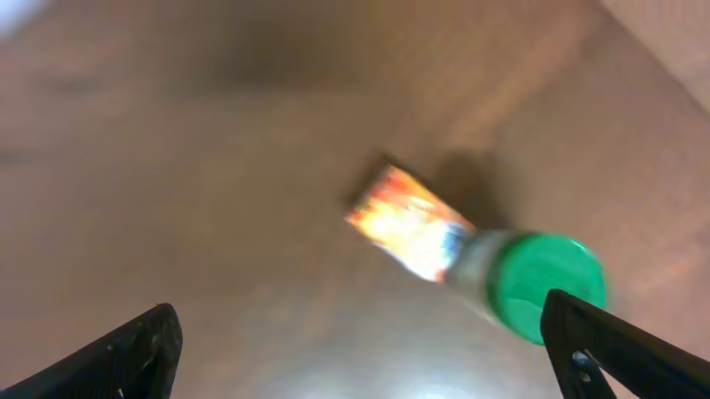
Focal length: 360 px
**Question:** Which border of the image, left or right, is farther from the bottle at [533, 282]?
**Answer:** Left

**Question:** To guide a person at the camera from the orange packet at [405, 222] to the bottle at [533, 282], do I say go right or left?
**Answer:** Right

